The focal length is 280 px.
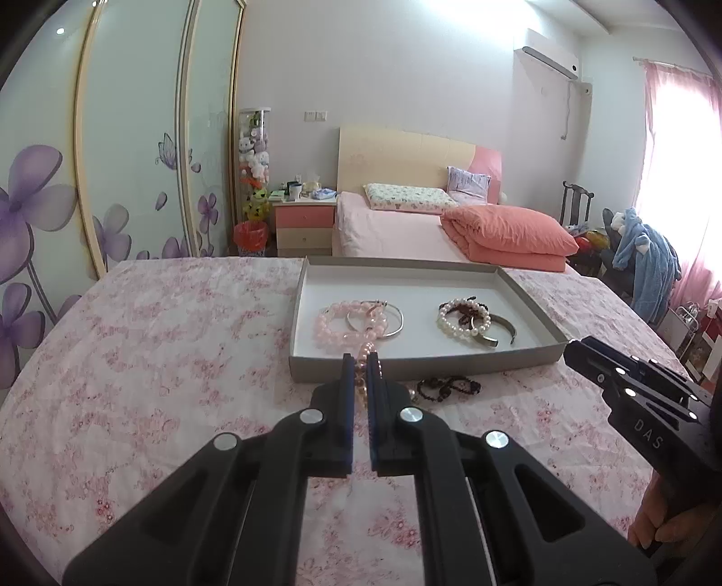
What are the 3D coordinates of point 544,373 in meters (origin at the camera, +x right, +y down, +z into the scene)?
(0.221, 0.096, 0.269)

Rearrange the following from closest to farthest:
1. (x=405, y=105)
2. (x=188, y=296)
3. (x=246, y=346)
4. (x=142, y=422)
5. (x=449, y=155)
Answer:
(x=142, y=422), (x=246, y=346), (x=188, y=296), (x=405, y=105), (x=449, y=155)

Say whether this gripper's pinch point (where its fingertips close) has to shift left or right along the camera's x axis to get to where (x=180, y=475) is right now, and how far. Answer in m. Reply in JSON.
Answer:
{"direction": "left", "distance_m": 0.046}

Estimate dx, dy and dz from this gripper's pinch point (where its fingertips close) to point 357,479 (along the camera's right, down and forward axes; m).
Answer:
(-0.002, 0.102, 0.041)

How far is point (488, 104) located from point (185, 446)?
2.832 meters

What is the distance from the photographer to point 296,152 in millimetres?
1980

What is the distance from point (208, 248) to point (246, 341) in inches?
65.43

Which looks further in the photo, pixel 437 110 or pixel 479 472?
pixel 437 110

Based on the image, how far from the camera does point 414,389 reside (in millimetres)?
250

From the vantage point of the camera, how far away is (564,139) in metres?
2.046

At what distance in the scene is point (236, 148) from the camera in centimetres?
181.4

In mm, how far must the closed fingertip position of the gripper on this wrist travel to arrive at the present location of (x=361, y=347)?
159

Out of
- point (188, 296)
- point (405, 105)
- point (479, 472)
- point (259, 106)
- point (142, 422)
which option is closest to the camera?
point (479, 472)

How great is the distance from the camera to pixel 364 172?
2.073 meters

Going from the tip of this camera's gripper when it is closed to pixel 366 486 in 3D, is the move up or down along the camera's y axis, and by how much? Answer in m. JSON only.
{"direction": "down", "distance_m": 0.106}

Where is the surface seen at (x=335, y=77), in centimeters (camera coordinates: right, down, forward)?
(-19.5, -170.1, 168.5)

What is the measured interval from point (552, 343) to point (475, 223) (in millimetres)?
1062

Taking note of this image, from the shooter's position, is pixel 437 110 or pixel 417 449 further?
pixel 437 110

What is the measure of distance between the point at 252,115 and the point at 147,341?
6.680ft

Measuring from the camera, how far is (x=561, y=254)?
121.0 cm

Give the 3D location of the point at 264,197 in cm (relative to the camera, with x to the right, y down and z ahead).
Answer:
(-72.4, -73.7, 193.3)

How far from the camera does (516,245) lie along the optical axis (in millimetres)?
1181

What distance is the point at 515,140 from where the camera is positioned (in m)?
2.064

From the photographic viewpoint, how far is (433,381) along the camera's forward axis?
25.1cm

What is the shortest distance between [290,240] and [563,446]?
204.1cm

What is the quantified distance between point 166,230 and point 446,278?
4.407 ft

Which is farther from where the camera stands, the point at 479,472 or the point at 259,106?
the point at 259,106
